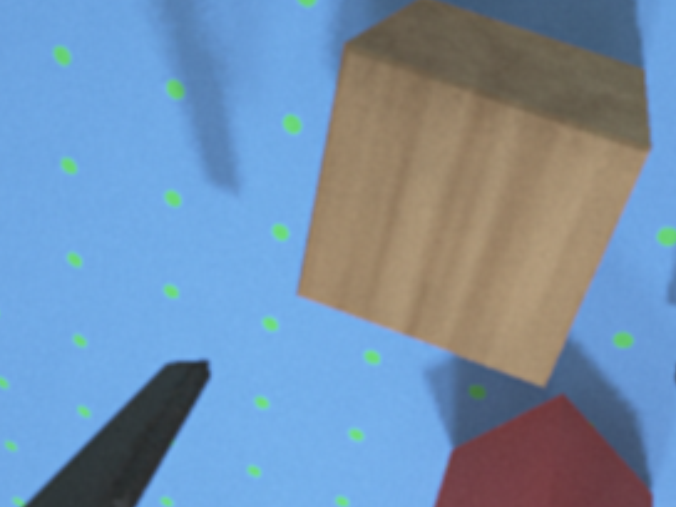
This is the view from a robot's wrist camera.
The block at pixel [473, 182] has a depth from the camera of one hundred two millimetres.
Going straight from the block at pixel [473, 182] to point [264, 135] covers seventy-six millimetres.
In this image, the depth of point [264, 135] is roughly one hundred sixty-seven millimetres.
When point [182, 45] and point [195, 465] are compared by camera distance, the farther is point [195, 465].
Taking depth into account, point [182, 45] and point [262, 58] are nineteen millimetres apart.
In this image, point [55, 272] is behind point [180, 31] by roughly fifty-two millimetres.
